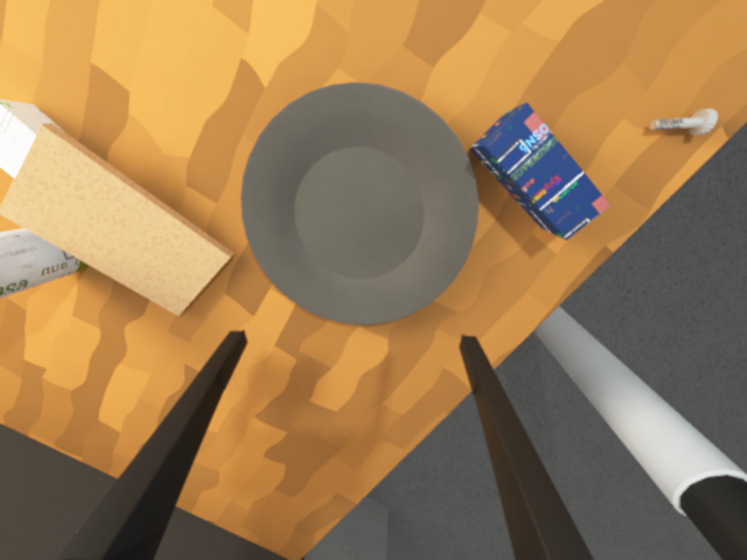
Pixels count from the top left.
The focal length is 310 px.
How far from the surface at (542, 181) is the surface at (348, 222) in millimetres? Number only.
173
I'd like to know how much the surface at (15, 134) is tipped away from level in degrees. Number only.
0
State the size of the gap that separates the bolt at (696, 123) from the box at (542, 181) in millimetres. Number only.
71
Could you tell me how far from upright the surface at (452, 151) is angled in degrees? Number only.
75
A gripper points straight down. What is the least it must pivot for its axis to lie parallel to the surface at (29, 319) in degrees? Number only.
90
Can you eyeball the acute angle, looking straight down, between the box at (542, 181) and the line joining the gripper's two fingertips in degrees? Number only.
42
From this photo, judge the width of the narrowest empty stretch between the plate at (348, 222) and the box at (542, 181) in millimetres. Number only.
7
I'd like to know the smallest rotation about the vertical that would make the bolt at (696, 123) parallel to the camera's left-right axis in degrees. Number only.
2
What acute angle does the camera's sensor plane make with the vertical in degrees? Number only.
69
